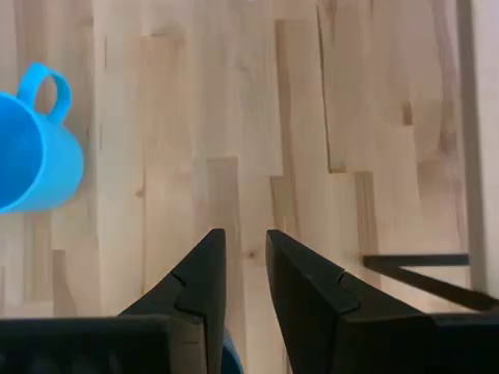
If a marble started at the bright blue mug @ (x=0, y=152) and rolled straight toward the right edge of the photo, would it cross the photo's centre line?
Yes
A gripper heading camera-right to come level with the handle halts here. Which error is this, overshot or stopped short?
Overshot
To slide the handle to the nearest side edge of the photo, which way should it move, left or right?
Left
